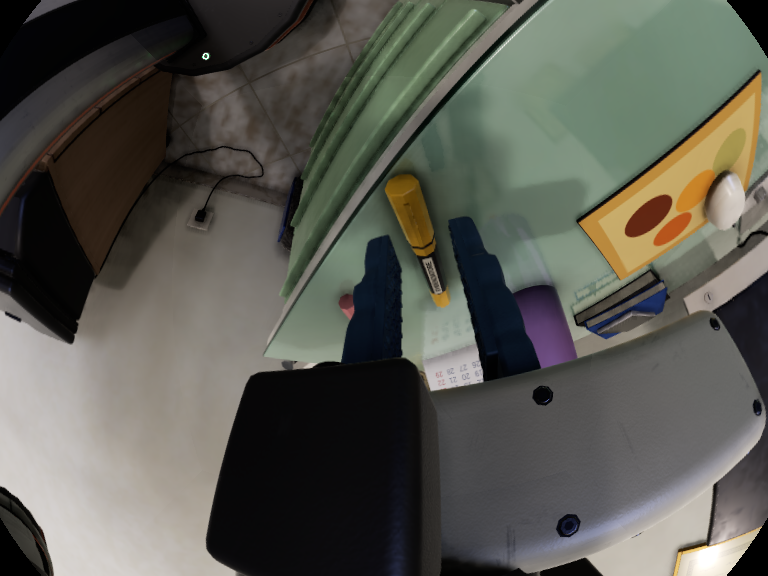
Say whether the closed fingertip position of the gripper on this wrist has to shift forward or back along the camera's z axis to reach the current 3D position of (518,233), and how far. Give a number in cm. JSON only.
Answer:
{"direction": "forward", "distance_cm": 4.0}

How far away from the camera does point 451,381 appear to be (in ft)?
1.44

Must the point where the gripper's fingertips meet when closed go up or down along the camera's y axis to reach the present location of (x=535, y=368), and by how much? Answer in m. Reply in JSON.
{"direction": "down", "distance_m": 0.038}

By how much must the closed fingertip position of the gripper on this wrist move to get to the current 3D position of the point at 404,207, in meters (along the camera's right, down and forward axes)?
(0.004, -0.021, -0.006)

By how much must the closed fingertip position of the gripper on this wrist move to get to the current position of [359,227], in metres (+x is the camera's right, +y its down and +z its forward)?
(-0.021, -0.019, 0.028)

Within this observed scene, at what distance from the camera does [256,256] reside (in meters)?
0.86

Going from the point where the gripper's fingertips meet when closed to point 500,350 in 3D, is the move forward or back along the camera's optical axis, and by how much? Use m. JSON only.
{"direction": "back", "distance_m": 0.071}

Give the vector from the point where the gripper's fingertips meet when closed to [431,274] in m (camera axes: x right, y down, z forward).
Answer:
(0.027, 0.009, 0.051)

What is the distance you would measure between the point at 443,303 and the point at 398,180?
0.433ft

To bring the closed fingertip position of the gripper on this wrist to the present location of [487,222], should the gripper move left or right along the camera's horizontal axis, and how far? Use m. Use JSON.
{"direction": "right", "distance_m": 0.062}

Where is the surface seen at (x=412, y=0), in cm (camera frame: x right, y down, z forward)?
(5.4, -54.2, 29.8)

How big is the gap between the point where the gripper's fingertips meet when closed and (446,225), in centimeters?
5.0

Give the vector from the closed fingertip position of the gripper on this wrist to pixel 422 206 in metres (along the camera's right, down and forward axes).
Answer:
(0.014, -0.024, -0.001)

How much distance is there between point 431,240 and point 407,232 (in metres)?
0.02

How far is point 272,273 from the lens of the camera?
0.87 metres

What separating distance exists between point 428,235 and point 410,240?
0.01m

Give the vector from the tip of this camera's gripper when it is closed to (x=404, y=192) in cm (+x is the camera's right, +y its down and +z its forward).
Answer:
(0.3, -2.6, -1.4)

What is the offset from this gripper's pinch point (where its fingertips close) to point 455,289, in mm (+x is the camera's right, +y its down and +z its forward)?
(60, 20, 109)

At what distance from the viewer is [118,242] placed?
0.57 m

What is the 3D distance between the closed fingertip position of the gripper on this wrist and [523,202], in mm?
90
